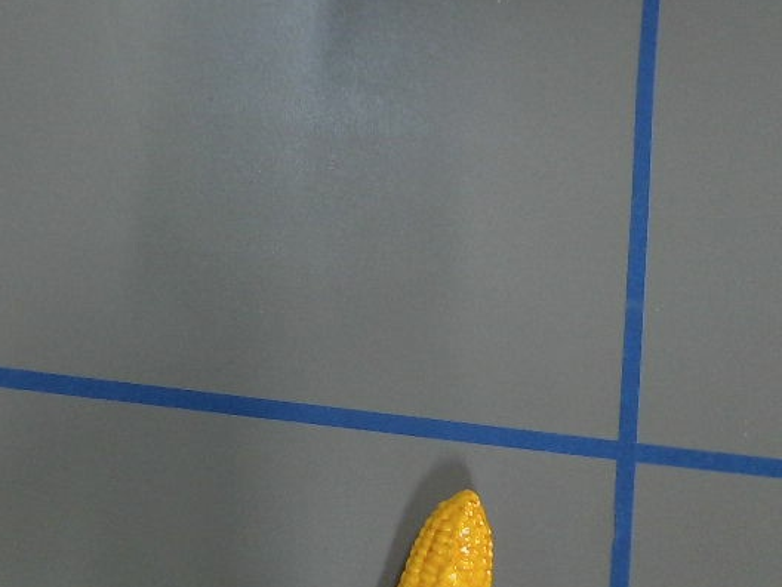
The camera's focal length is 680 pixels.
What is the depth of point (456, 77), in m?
0.39
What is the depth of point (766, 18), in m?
0.40
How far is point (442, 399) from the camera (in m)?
0.36
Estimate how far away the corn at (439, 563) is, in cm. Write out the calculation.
Actual size: about 3.8 cm
Edge pixels: (410, 558), (491, 574)
Size in pixels = sqrt((491 - 410)^2 + (574 - 558)^2) = 83 px
Distance = focal length * actual size / size in pixels = 680 * 3.8 / 83 = 31.1 cm
